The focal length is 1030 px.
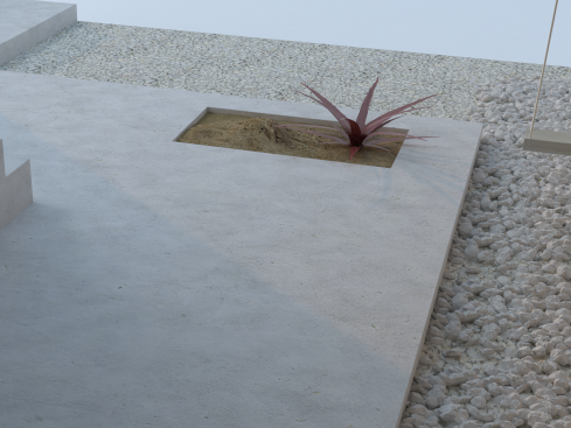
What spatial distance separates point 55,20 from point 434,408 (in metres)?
4.76

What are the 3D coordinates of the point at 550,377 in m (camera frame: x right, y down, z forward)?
(0.84, 0.52, 3.30)

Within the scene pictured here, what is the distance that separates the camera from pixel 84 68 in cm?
635

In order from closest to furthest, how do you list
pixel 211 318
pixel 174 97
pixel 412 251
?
pixel 211 318, pixel 412 251, pixel 174 97

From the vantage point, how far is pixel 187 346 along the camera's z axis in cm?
318

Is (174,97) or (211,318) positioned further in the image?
(174,97)

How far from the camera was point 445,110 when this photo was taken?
5870 millimetres

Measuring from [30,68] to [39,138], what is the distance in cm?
158

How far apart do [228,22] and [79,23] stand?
10.1 feet

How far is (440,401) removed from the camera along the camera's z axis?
3.14m

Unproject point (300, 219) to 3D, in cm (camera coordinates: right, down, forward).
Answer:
(6, 3, 414)

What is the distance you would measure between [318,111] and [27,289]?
231 cm

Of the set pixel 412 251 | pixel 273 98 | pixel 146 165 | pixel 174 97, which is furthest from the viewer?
pixel 273 98

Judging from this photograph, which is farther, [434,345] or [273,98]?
[273,98]

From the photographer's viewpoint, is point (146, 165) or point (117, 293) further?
point (146, 165)

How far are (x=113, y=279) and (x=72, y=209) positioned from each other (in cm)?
64

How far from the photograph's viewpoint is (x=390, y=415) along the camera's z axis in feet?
9.50

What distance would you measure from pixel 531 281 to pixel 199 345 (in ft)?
4.57

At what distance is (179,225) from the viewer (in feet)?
13.2

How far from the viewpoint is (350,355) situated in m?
3.19

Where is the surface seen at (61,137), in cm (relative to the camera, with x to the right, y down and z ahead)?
(-105, -36, 489)

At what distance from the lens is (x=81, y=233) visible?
3.92 meters

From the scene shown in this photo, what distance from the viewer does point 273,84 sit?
6.19 m
